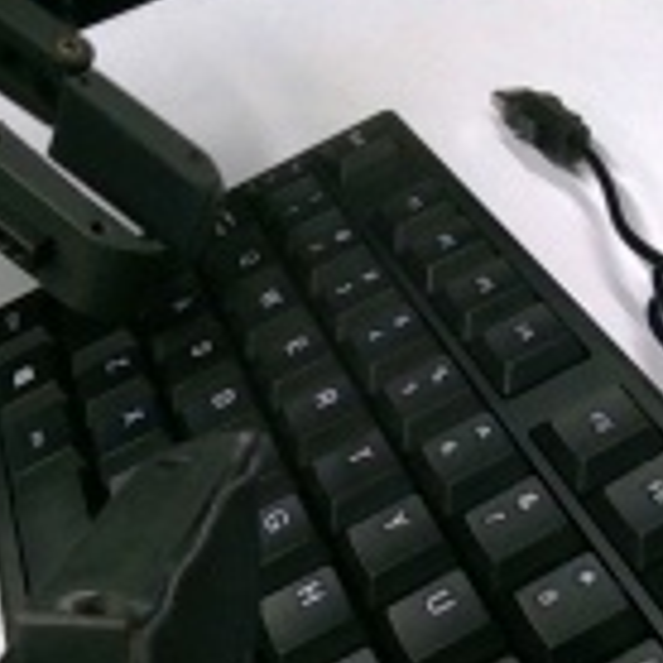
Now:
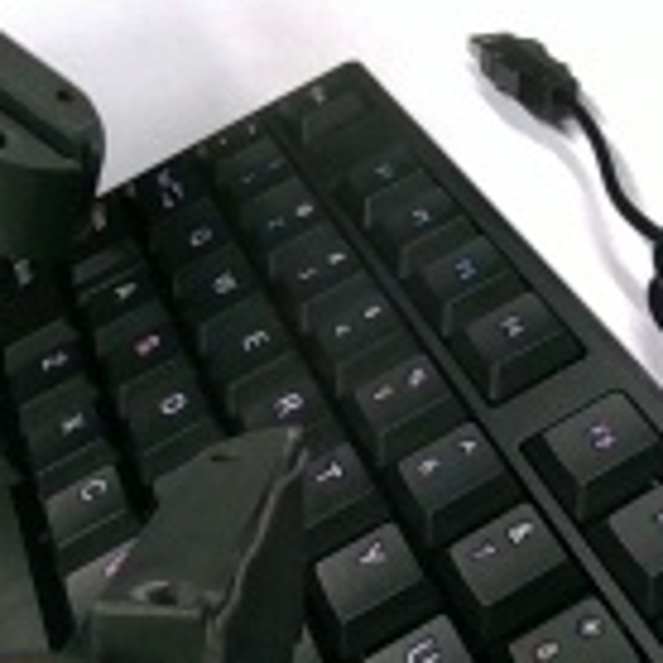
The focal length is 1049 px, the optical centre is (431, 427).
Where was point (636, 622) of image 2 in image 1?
[630, 579]
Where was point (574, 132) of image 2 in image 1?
[584, 172]
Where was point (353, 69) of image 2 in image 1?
[388, 117]
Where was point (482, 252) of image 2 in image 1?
[500, 270]
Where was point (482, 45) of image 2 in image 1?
[504, 98]
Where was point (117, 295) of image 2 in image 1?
[174, 308]
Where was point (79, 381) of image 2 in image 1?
[138, 381]
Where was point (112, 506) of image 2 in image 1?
hidden
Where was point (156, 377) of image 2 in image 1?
[208, 376]
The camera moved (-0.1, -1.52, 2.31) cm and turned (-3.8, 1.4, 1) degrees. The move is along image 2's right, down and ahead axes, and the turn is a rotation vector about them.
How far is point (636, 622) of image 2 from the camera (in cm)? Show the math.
In image 1: (630, 579)
Lens distortion: small
Without the rotation = (630, 579) rotated by (3.8, -1.4, -1) degrees = (604, 505)
Disparity in y = 505 - 622 = -117 px
Pixels from centre = 505 - 427 = 78 px
Depth = (focal length * move down - pixels from centre * move ahead) / disparity = (1049 * (-1.52) - 78 * 2.31) / (-117) = (-1594.48 - 180.18) / (-117) = -1774.66 / (-117) = 15.2 cm
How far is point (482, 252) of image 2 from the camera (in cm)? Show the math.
In image 1: (500, 270)
Lens distortion: small
Without the rotation = (500, 270) rotated by (3.8, -1.4, -1) degrees = (472, 197)
Disparity in y = 197 - 252 = -55 px
Pixels from centre = 197 - 427 = -230 px
Depth = (focal length * move down - pixels from centre * move ahead) / disparity = (1049 * (-1.52) - (-230) * 2.31) / (-55) = (-1594.48 - (-531.3)) / (-55) = -1063.18 / (-55) = 19.3 cm
